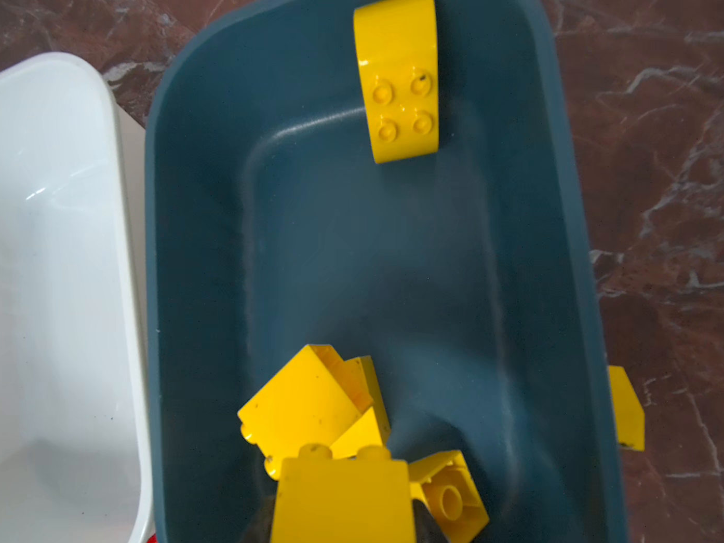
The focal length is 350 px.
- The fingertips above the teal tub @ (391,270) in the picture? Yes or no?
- no
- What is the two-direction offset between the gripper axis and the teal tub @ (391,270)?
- right: 3.1 cm; up: 2.2 cm
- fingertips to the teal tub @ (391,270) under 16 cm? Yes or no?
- yes
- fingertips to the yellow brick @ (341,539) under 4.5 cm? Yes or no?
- yes
